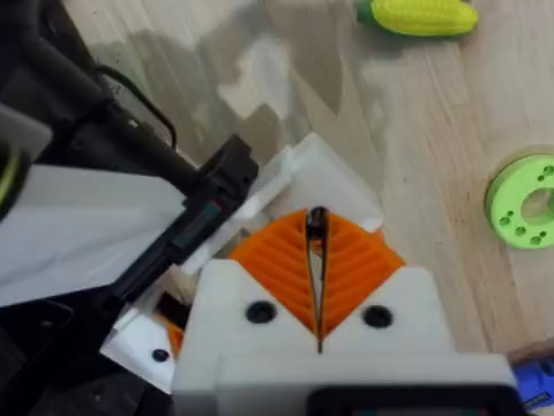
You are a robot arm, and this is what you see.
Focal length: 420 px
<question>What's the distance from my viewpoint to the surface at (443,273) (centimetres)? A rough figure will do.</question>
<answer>42 centimetres.</answer>
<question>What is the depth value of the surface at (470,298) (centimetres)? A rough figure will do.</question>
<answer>I'd say 43 centimetres.</answer>
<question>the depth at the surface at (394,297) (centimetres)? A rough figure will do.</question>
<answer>The camera is 15 centimetres from the surface at (394,297).</answer>
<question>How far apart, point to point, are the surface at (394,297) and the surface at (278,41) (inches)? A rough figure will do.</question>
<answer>I get 10 inches.</answer>
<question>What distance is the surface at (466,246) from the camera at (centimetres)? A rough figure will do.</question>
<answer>The depth is 41 centimetres.</answer>
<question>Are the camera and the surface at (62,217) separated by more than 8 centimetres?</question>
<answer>Yep.</answer>
